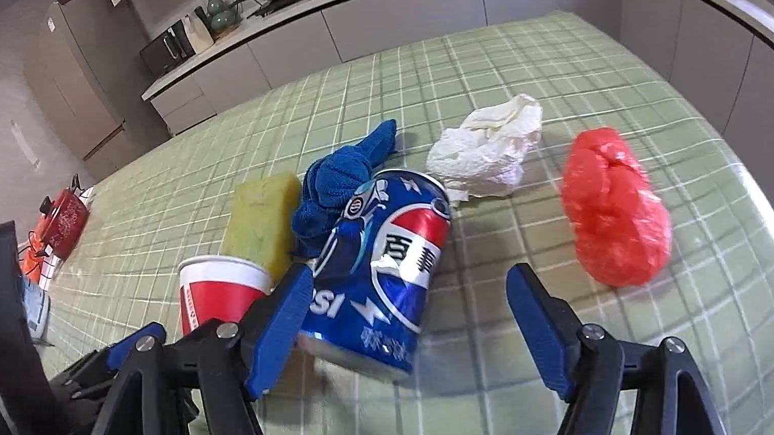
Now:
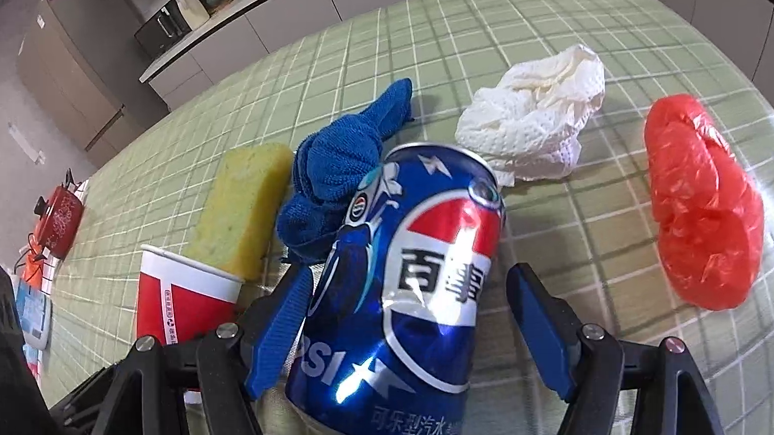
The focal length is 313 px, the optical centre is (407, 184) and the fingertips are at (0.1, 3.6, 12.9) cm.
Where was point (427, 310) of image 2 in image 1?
[400, 271]
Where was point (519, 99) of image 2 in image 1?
[473, 136]
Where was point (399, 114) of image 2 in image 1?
[385, 147]
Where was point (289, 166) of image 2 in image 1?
[300, 186]
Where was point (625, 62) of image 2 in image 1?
[574, 104]
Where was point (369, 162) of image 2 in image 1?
[361, 180]
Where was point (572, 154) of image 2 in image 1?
[514, 177]
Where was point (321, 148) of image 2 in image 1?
[327, 168]
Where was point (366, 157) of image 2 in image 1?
[360, 177]
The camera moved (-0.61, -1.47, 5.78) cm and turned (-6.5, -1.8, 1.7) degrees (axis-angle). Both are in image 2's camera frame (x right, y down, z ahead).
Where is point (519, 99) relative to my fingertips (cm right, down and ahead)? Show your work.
Match in image 1: (473, 136)
Lens distortion: too large to triangulate
Depth ≈ 15.1 cm
Right of the camera ≈ 5.8 cm
Down from the camera ≈ -4.4 cm
From the fingertips = (right, down, depth) - fingertips = (5.8, -4.4, 15.1) - (0.1, 3.6, 12.9) = (5.7, -8.0, 2.2) cm
Is that point where the fingertips would close? no
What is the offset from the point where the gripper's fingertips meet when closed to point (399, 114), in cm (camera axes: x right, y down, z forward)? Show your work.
Match in image 1: (385, 147)
Lens distortion: small
Corrected for the turn = (385, 147) rotated by (6.5, 1.8, -1.7) degrees = (393, 111)
Disparity in x = 393 - 399 = -6 px, too small to triangulate
Depth ≈ 19.2 cm
Right of the camera = (x - centre x) · depth / focal length = (399 - 407) · 19.2 / 313 = -0.5 cm
Down from the camera = (y - centre y) · depth / focal length = (114 - 184) · 19.2 / 313 = -4.3 cm
From the fingertips = (right, down, depth) - fingertips = (-0.5, -4.3, 19.2) - (0.1, 3.6, 12.9) = (-0.6, -7.9, 6.3) cm
Is that point where the fingertips would close? no
